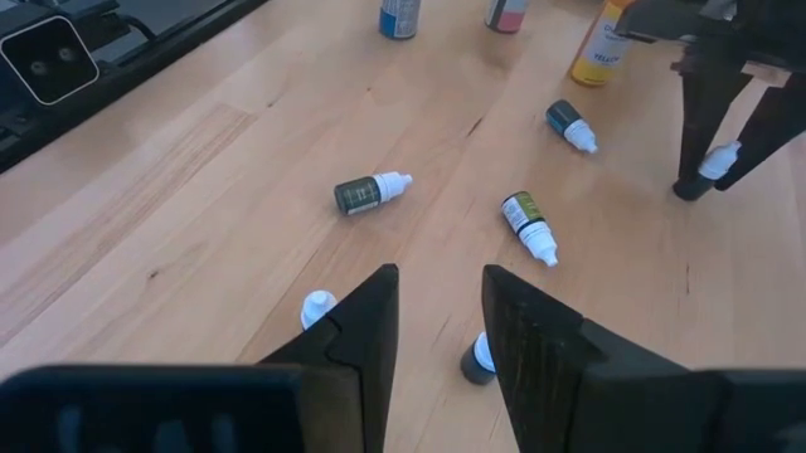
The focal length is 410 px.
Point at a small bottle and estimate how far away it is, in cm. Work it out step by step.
Pixel: (519, 208)
Opposite edges: (511, 196), (554, 265)
Span in pixels = √((554 − 511)² + (265 − 196)²) = 81 px
Actual span ≈ 4.8 cm
Depth = focal length × actual span / span in pixels = 410 × 4.8 / 81 = 24.3 cm
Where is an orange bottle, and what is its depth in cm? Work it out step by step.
Pixel: (602, 48)
Opposite edges: (589, 32), (625, 52)
Span in pixels = √((625 − 589)² + (52 − 32)²) = 41 px
Actual span ≈ 3.3 cm
Depth = focal length × actual span / span in pixels = 410 × 3.3 / 41 = 33.0 cm
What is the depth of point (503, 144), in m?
0.298
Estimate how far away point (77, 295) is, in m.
0.200
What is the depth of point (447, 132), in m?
0.298
